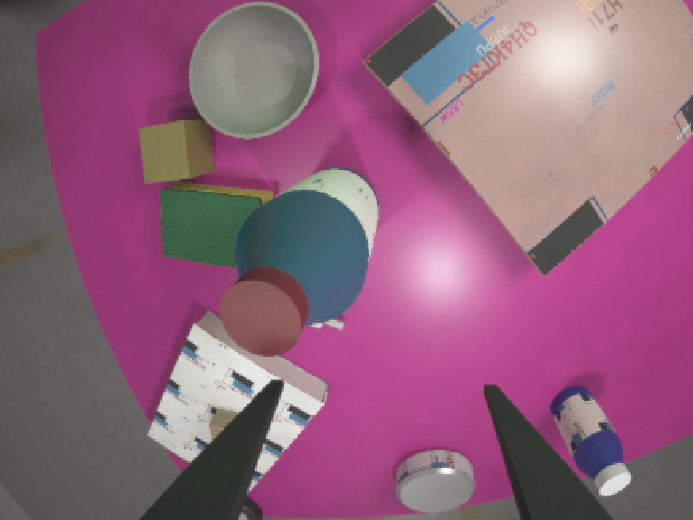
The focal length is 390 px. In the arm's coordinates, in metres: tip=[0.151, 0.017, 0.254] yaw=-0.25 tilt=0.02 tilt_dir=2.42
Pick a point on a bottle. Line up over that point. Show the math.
Bottle: pixel (306, 251)
Going straight down, the gripper lands at: (390, 255)
Offset right in the picture ≈ -0.032 m
Offset up in the picture ≈ 0.055 m
Picture right, in the arm's axes = (cos(yaw), sin(yaw)) = (cos(-0.25), sin(-0.25)) = (0.969, -0.247)
Picture up, in the arm's axes = (-sin(yaw), cos(yaw)) = (0.247, 0.969)
Move = offset right × picture right + offset up × picture up = -0.032 × (0.969, -0.247) + 0.055 × (0.247, 0.969) = (-0.017, 0.061) m
Target = tip + move = (0.151, 0.017) + (-0.017, 0.061) = (0.134, 0.078) m
Distance to move = √((-0.017)² + 0.061²) = 0.063 m
Lined up to begin with (within 0.02 m)? 0.063 ≥ 0.02, so no
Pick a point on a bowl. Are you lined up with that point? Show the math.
Bowl: pixel (254, 70)
Going straight down, the gripper lands at: (390, 255)
Offset right in the picture ≈ -0.111 m
Offset up in the picture ≈ 0.150 m
Picture right, in the arm's axes = (cos(yaw), sin(yaw)) = (cos(-0.25), sin(-0.25)) = (0.969, -0.247)
Picture up, in the arm's axes = (-sin(yaw), cos(yaw)) = (0.247, 0.969)
Move = offset right × picture right + offset up × picture up = -0.111 × (0.969, -0.247) + 0.150 × (0.247, 0.969) = (-0.071, 0.173) m
Target = tip + move = (0.151, 0.017) + (-0.071, 0.173) = (0.080, 0.190) m
Distance to move = √((-0.071)² + 0.173²) = 0.187 m
Lined up (within 0.02 m)? 0.187 ≥ 0.02, so no
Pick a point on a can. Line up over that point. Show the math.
Can: pixel (435, 481)
Going straight down, the gripper lands at: (390, 255)
Offset right in the picture ≈ 0.052 m
Offset up in the picture ≈ -0.237 m
Picture right, in the arm's axes = (cos(yaw), sin(yaw)) = (cos(-0.25), sin(-0.25)) = (0.969, -0.247)
Picture up, in the arm's axes = (-sin(yaw), cos(yaw)) = (0.247, 0.969)
Move = offset right × picture right + offset up × picture up = 0.052 × (0.969, -0.247) + (-0.237) × (0.247, 0.969) = (-0.008, -0.242) m
Target = tip + move = (0.151, 0.017) + (-0.008, -0.242) = (0.143, -0.225) m
Distance to move = √((-0.008)² + (-0.242)²) = 0.242 m
Lined up to begin with (within 0.02 m)? 0.242 ≥ 0.02, so no
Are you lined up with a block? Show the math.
Block: pixel (176, 151)
Going straight down, the gripper lands at: (390, 255)
Offset right in the picture ≈ -0.159 m
Offset up in the picture ≈ 0.089 m
Picture right, in the arm's axes = (cos(yaw), sin(yaw)) = (cos(-0.25), sin(-0.25)) = (0.969, -0.247)
Picture up, in the arm's axes = (-sin(yaw), cos(yaw)) = (0.247, 0.969)
Move = offset right × picture right + offset up × picture up = -0.159 × (0.969, -0.247) + 0.089 × (0.247, 0.969) = (-0.132, 0.126) m
Target = tip + move = (0.151, 0.017) + (-0.132, 0.126) = (0.019, 0.143) m
Distance to move = √((-0.132)² + 0.126²) = 0.182 m
Lined up (within 0.02 m)? 0.182 ≥ 0.02, so no
